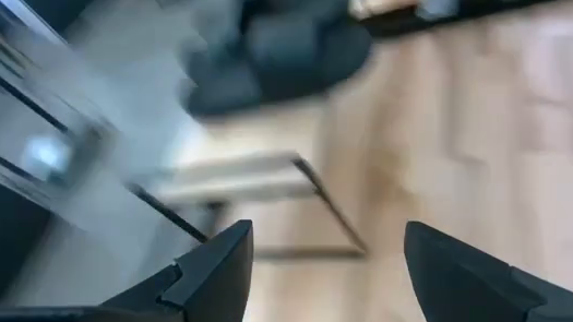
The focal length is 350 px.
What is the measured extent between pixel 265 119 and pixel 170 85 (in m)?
2.90

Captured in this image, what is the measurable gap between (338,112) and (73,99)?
4.05 metres

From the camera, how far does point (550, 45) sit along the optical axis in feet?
1.52

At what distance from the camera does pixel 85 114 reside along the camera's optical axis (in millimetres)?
3357

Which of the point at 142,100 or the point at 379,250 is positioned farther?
the point at 142,100

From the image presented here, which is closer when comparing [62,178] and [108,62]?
[62,178]

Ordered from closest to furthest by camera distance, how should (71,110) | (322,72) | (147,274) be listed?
(322,72) < (147,274) < (71,110)

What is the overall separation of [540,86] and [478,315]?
0.47 m

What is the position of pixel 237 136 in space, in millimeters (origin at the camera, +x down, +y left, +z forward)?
(-27, 55, 402)

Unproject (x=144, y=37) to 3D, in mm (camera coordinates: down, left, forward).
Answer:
(-1408, 1621, 4134)

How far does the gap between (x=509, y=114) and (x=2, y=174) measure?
139.09 inches

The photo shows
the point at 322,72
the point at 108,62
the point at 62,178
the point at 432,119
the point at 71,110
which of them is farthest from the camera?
the point at 108,62

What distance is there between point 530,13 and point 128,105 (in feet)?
10.70

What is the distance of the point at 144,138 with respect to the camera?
8.979 ft

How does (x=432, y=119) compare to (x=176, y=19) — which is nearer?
(x=432, y=119)

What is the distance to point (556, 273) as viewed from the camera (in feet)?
1.00

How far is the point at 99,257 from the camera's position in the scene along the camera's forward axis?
2.11m

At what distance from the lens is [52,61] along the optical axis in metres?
4.90

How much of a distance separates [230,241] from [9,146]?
14.697ft

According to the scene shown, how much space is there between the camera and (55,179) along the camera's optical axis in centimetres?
277.3

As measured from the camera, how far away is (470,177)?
40.2 centimetres

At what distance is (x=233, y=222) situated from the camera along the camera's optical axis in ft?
1.76

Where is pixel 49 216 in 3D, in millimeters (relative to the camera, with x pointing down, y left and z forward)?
(365, 1544, 2326)
